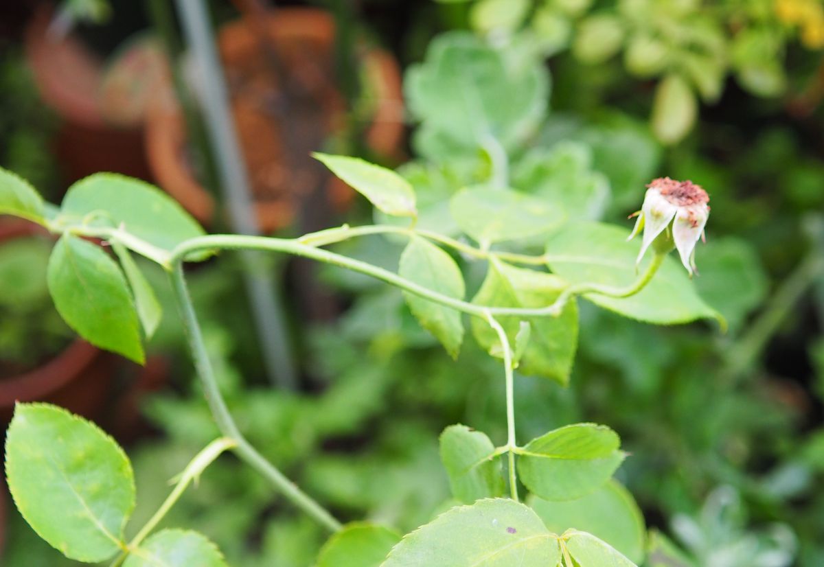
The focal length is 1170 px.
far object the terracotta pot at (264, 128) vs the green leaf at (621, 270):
The terracotta pot
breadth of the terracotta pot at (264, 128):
19.0cm
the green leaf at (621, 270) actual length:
5.4cm
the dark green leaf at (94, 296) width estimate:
2.0cm
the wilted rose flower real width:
1.8cm
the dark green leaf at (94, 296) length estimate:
4.1cm
